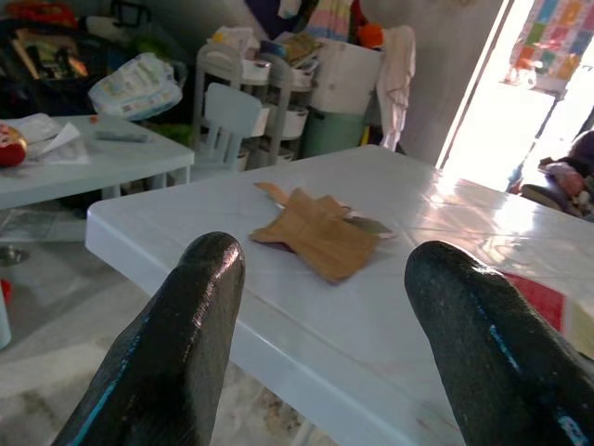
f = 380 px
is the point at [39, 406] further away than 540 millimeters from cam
Yes
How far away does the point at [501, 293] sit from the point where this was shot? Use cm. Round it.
It's roughly 7 centimeters from the lens.
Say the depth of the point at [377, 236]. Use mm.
It's about 406 millimeters away.
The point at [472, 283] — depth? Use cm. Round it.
That's 8 centimeters.
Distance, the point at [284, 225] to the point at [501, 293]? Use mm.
Somewhere around 339 millimeters.
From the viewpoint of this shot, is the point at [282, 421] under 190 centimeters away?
Yes
